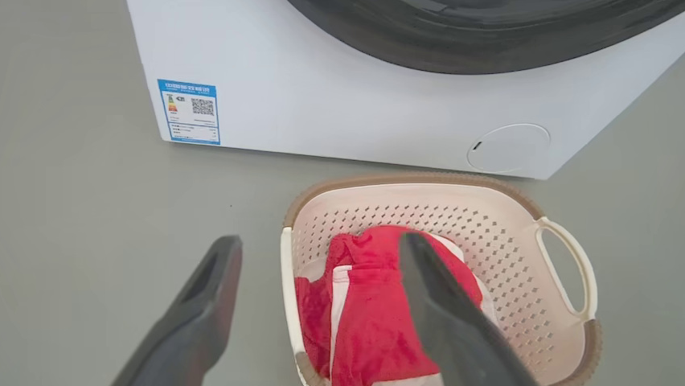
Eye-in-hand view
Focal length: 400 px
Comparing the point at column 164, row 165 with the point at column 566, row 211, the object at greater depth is the point at column 566, row 211.
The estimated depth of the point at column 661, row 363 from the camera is 51.4 cm.
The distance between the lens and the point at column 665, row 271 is 59.7 cm.
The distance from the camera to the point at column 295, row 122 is 50.6 cm.
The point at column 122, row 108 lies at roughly 57.5 cm from the camera.
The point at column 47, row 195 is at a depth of 48.3 cm.
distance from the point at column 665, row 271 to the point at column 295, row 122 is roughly 59.5 cm
